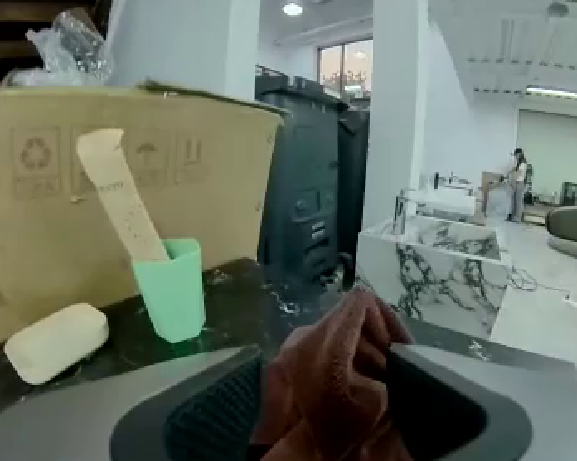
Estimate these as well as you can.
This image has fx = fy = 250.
Q: From where the camera stands, is pixel (499,249) or pixel (232,14) closer?
A: pixel (232,14)
Q: What depth does the camera see pixel (533,164) at (inches)? Digits only.
A: 154.6
Q: Compared with pixel (297,164), is pixel (471,269) closer to the camera? Write 1 for yes and 0 for no.
A: 1
Q: camera distance: pixel (392,19) less than pixel (247,342)? Write 1 for yes and 0 for no.
A: 0
